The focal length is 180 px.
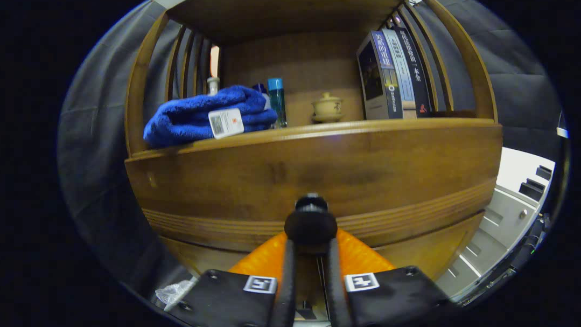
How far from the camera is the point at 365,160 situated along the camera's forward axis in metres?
0.148

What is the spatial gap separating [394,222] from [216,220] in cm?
20.1

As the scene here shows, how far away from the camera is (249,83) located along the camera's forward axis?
1.692ft

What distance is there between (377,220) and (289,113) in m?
0.448

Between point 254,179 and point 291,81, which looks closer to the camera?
point 254,179

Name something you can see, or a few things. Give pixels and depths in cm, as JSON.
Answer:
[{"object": "dark round knob", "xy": [310, 223], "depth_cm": 11.3}, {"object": "countertop", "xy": [404, 123], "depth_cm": 13.7}, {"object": "small lidded cup", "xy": [327, 108], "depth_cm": 40.3}, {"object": "folded blue towel", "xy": [200, 115], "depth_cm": 18.8}]

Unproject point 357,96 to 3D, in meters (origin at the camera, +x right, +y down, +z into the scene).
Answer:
(0.202, -0.238, 0.476)

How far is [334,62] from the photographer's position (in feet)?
1.510

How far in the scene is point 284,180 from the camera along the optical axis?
0.163m

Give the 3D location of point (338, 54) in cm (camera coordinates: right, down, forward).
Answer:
(14.3, -40.7, 45.1)

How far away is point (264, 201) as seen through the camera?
171 mm

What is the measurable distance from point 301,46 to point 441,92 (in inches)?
18.03

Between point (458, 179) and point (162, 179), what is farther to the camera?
point (162, 179)

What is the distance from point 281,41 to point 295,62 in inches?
4.69

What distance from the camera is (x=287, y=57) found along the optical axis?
1.570 ft

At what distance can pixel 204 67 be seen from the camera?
1.297ft

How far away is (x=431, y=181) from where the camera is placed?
5.50 inches
